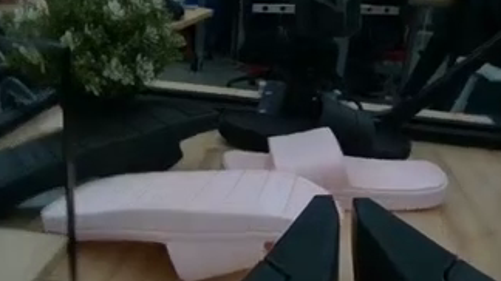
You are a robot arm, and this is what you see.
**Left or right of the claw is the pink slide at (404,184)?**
Pretty sure it's right.

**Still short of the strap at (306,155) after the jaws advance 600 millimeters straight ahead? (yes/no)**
no

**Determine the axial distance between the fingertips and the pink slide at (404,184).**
About 0.399 meters along the axis.

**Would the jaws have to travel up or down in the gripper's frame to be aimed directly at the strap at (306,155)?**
For pointing at the strap at (306,155), the required vertical shift in the tool frame is down.

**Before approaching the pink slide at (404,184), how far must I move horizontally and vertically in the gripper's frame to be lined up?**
Go 0.103 meters to the right and 0.179 meters down.

